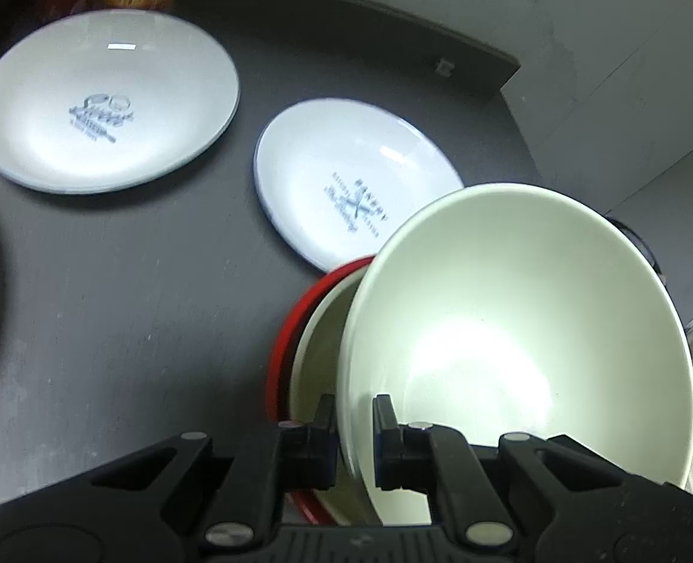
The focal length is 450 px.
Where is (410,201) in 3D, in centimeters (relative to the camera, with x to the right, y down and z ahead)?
(4.9, -6.2, 34.1)

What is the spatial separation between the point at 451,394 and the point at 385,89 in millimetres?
321

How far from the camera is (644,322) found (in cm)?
16.4

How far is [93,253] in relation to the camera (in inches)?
9.33

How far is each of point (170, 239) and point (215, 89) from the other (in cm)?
11.7

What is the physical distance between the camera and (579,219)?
16.5 cm

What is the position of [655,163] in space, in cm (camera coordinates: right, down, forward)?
(60.9, -24.4, 72.2)

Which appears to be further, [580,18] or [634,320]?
[580,18]

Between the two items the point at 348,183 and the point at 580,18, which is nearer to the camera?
the point at 348,183

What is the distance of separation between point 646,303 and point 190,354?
227 millimetres

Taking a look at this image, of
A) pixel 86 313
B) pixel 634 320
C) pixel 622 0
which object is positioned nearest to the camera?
pixel 634 320

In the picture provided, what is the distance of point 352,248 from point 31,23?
0.372m

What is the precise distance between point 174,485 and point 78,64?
13.39 inches

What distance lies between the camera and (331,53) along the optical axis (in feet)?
1.332

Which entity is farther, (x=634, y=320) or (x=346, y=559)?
(x=634, y=320)

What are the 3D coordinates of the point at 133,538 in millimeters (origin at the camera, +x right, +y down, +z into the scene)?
(-32, 38, 54)

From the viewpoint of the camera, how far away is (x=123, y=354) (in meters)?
0.219

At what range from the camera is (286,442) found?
0.102 metres

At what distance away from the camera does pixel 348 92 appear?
1.269 feet

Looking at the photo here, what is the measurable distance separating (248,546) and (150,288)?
0.699 feet

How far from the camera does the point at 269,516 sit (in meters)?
0.064

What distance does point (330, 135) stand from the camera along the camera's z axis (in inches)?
12.97

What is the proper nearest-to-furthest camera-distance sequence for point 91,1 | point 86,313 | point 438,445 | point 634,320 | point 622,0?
point 438,445 < point 634,320 < point 86,313 < point 91,1 < point 622,0
